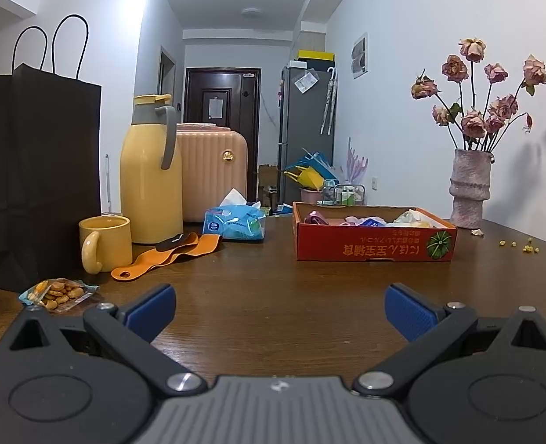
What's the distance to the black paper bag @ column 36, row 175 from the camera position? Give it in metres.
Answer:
0.374m
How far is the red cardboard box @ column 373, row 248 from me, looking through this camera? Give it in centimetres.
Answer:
59.4cm
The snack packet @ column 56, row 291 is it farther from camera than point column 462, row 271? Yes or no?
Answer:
No
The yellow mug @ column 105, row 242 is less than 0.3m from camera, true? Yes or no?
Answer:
No
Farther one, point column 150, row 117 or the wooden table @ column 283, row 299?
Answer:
Point column 150, row 117
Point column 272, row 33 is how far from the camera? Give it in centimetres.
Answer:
432.7cm
